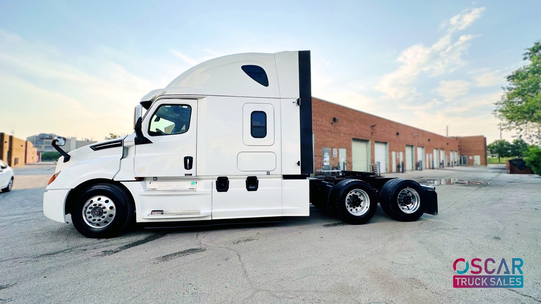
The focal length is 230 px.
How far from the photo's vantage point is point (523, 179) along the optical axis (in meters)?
17.2

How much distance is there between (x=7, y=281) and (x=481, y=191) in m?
15.0

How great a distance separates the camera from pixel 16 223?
17.8 feet

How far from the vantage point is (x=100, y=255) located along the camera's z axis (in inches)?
140

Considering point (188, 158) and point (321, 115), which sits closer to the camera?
point (188, 158)

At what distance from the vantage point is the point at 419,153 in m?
35.2

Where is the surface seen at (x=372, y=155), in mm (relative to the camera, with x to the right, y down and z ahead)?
(10482, 330, 23859)

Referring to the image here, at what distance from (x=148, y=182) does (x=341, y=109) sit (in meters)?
18.7

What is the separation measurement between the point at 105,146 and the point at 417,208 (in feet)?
22.6

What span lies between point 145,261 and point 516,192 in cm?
1449

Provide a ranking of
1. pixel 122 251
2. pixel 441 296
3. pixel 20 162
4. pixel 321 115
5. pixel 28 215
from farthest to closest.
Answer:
1. pixel 20 162
2. pixel 321 115
3. pixel 28 215
4. pixel 122 251
5. pixel 441 296

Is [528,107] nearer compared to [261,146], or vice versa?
[261,146]

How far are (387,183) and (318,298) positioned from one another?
4.16 metres

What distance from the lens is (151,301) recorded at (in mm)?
2367

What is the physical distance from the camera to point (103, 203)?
426 cm

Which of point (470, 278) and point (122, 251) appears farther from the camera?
point (122, 251)

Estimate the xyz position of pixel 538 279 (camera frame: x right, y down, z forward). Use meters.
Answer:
(3.21, 1.53, 2.78)

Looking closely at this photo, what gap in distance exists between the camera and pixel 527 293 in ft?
8.17

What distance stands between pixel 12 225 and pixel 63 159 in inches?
103

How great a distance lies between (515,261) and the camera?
10.7 feet

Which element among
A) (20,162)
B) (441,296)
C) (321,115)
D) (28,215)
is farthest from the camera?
(20,162)

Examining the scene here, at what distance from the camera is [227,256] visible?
344 centimetres

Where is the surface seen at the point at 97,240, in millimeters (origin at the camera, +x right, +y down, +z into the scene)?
(-3133, 1608, 4203)
